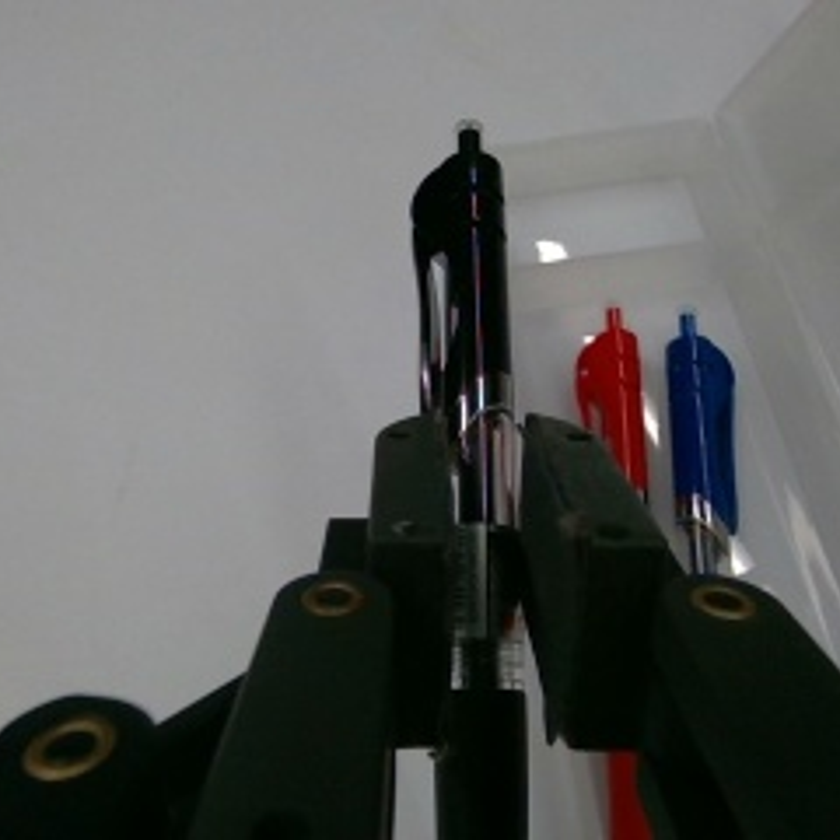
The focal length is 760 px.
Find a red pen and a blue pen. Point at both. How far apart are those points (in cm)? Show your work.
Red pen: pixel (610, 369), depth ≈ 18.8 cm
Blue pen: pixel (701, 376), depth ≈ 18.7 cm
Gap in the image plane ≈ 2.2 cm
Depth gap = 18.8 - 18.7 = 0.1 cm
Distance = √(gap in the image plane² + depth gap²) = √(2.2² + 0.1²) = 2.2 cm
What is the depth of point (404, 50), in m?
0.262
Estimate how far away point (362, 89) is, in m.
0.255
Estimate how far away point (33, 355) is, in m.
0.218
